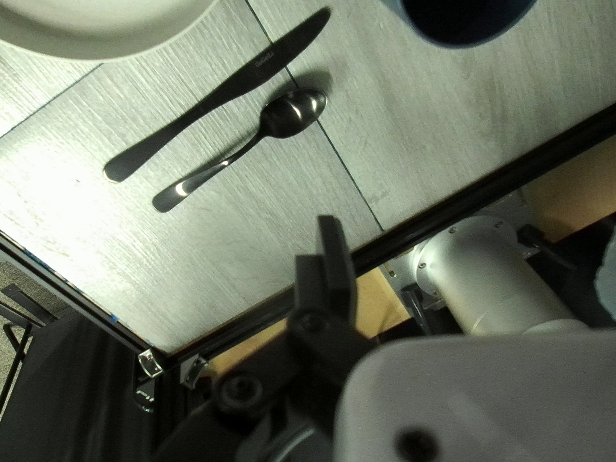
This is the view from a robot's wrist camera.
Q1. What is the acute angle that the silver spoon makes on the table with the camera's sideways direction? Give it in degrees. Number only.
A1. 30

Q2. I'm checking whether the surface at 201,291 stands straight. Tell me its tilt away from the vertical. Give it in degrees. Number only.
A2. 90

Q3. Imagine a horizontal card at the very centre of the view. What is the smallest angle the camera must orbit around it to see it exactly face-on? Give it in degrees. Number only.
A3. 38

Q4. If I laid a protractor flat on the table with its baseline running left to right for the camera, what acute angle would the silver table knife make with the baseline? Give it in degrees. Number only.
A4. 31

